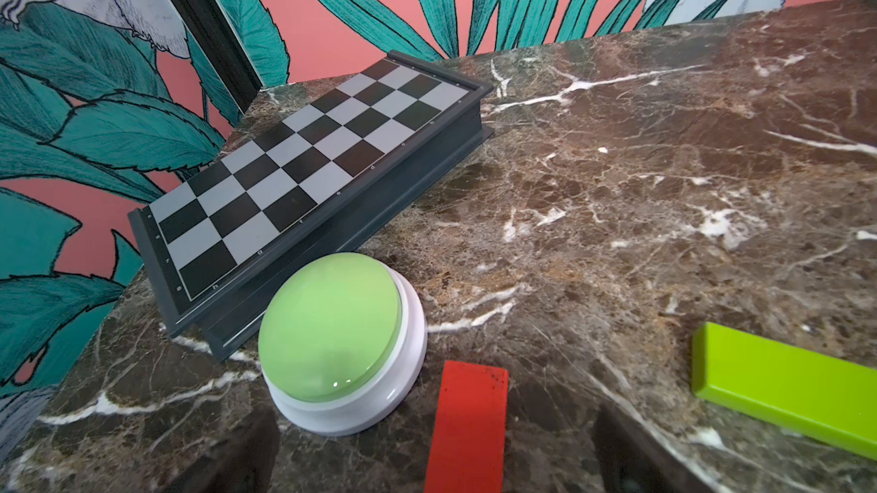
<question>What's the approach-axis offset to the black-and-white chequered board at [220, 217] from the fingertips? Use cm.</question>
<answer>Approximately 13.2 centimeters.</answer>
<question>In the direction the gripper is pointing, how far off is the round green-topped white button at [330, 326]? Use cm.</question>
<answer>5.9 centimeters in the pointing direction.</answer>
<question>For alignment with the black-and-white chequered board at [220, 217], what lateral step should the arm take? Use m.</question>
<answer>About 0.138 meters left.</answer>
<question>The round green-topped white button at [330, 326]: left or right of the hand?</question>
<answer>left</answer>
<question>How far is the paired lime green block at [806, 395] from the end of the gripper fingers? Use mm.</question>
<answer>145 millimeters in a straight line.</answer>
